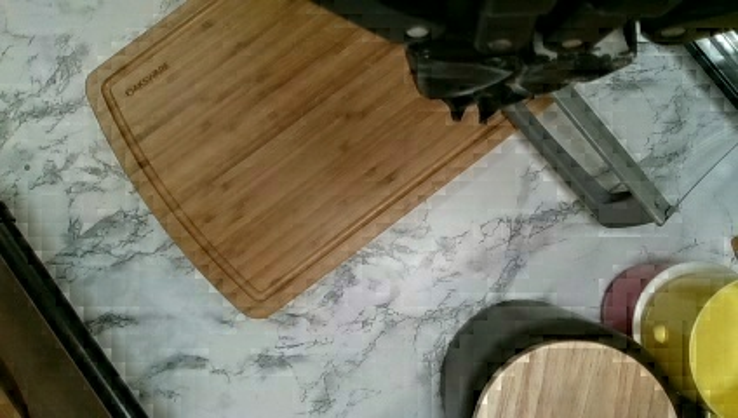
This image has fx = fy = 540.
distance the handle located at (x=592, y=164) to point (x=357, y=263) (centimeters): 25.3
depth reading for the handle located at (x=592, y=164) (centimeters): 53.5
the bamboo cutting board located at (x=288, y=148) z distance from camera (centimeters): 52.0
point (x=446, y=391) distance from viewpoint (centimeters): 48.8
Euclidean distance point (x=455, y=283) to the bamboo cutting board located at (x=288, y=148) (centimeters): 20.9
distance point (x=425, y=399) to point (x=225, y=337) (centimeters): 20.4
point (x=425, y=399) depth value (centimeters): 51.6
